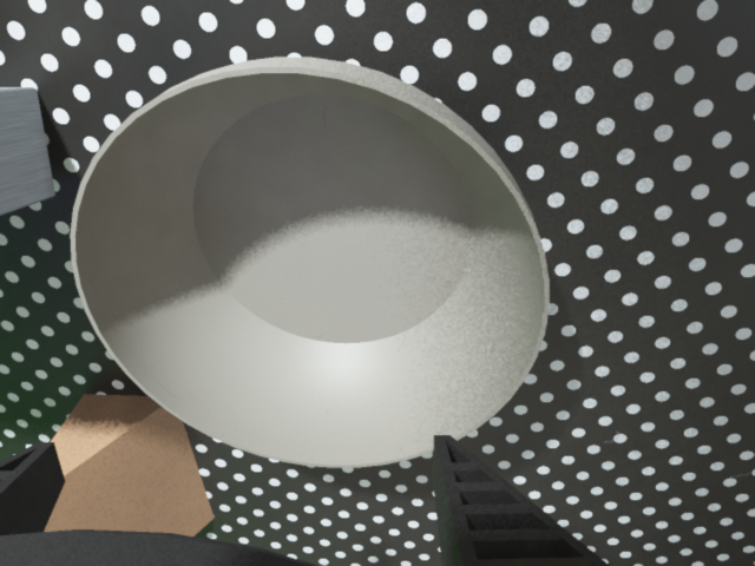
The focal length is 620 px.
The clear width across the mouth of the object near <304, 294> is 117mm.
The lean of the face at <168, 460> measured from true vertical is 32°.
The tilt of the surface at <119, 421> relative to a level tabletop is 90°.
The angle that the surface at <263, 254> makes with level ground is 0°.
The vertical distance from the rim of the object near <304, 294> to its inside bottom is 38mm.
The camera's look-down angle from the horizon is 56°.
